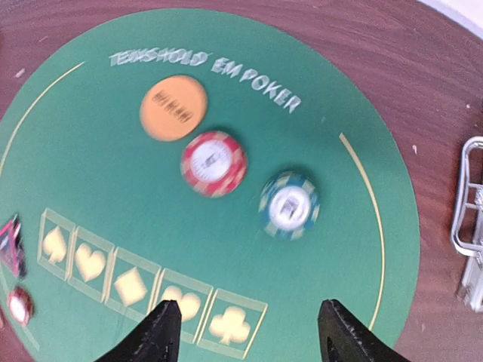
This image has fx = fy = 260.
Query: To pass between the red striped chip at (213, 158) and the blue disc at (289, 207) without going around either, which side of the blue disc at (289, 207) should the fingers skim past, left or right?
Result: left
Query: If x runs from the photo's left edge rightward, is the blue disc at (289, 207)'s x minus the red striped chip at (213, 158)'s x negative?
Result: no
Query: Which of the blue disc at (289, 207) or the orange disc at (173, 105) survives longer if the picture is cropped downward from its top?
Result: the blue disc
